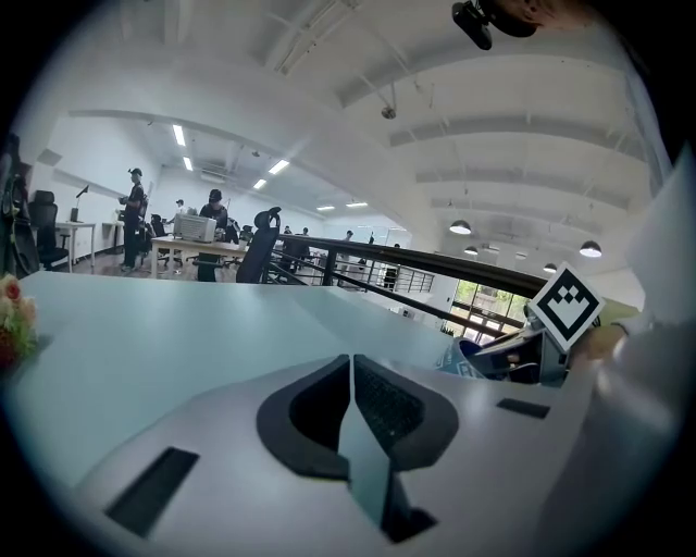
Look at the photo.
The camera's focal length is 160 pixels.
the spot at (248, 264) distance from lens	109 centimetres
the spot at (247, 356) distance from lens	21 centimetres
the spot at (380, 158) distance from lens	314 centimetres
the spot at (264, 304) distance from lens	41 centimetres
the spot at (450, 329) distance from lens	644 centimetres
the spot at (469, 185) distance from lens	336 centimetres
